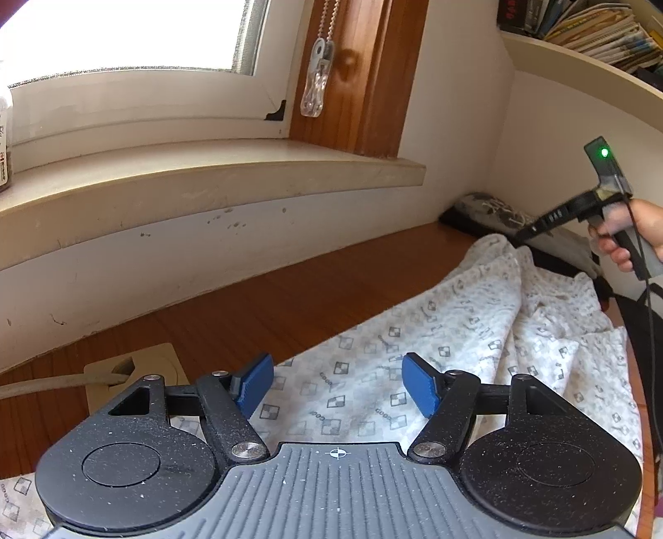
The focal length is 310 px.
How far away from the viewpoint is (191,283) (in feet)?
0.74

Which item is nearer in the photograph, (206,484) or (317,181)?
(206,484)

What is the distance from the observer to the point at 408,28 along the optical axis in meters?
0.24

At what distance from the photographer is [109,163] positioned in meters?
0.15

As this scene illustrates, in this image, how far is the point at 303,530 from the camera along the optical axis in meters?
0.04

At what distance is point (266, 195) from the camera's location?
0.650 ft

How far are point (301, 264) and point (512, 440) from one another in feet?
0.90

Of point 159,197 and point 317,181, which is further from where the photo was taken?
point 317,181

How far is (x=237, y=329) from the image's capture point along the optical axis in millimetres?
215

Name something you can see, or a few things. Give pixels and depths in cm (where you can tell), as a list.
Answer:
- beige grommet (132, 373)
- white garment (414, 323)
- window sill (206, 174)
- wooden table (248, 298): 24.8 cm
- bookshelf (601, 28)

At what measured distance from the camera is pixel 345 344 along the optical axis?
20.5 cm

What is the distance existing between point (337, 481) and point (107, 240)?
0.628 ft

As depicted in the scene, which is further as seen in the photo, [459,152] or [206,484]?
[459,152]

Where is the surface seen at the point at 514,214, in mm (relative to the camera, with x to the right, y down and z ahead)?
(375, -142, 575)

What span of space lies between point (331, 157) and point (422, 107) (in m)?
0.24

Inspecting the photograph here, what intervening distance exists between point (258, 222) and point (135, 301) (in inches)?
4.74

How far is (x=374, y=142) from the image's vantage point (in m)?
0.30

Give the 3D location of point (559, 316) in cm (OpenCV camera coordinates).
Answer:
(26.7, 4.2, 30.4)
